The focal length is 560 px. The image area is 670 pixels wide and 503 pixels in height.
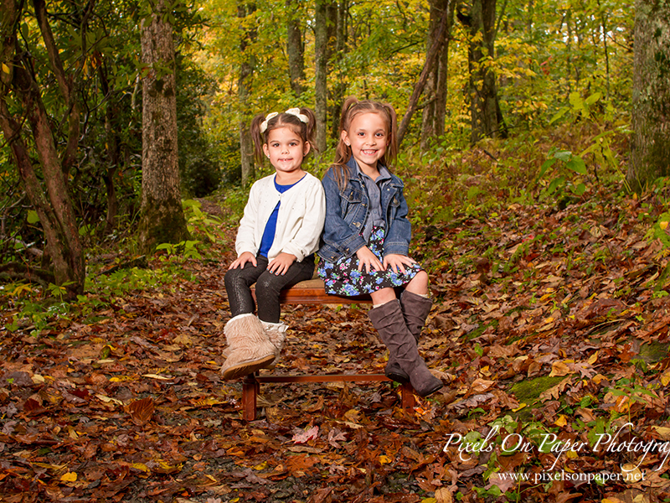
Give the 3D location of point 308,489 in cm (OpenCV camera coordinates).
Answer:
(-12, 111, 262)

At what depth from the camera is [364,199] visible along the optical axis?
3633 millimetres

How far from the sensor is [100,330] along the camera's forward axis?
500 centimetres

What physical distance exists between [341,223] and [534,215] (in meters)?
3.92

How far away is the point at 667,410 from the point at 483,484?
931 millimetres

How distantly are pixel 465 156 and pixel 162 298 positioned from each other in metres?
6.25

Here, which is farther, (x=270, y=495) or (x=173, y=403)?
(x=173, y=403)

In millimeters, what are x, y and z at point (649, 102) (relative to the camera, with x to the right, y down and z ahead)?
(3149, -1489, 5527)

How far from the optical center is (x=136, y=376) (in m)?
4.09

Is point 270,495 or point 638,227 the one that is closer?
point 270,495

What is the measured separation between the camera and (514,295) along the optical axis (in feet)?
16.3

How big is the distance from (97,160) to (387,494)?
8.01 metres

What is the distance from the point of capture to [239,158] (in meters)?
29.4

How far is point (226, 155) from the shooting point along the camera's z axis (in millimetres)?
28736

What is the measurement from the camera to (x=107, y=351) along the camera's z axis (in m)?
4.43

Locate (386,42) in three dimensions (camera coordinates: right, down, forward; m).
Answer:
(1.33, -5.37, 14.35)

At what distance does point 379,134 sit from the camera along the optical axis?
11.9 feet

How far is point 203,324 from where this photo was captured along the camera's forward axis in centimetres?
576

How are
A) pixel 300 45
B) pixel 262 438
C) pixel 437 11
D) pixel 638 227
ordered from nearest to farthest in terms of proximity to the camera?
pixel 262 438
pixel 638 227
pixel 437 11
pixel 300 45

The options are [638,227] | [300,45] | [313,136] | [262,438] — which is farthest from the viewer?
[300,45]

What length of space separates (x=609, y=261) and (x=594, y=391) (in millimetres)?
1895

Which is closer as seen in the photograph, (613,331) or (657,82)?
(613,331)

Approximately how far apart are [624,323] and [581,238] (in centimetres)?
193
